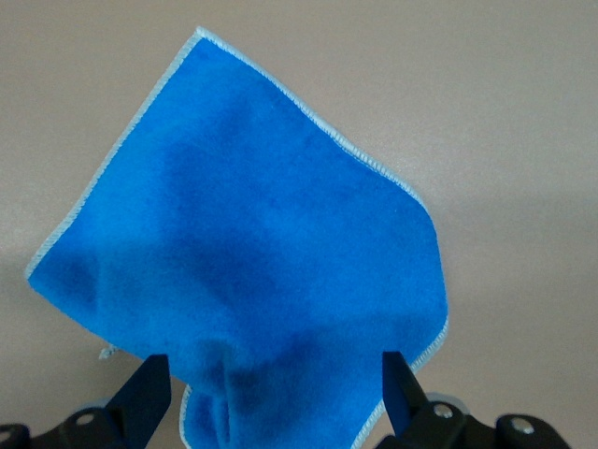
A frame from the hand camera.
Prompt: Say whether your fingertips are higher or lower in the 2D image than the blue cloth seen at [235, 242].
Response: lower

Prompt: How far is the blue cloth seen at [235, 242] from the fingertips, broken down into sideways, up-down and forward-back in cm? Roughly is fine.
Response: left: 2 centimeters / up: 5 centimeters / forward: 4 centimeters

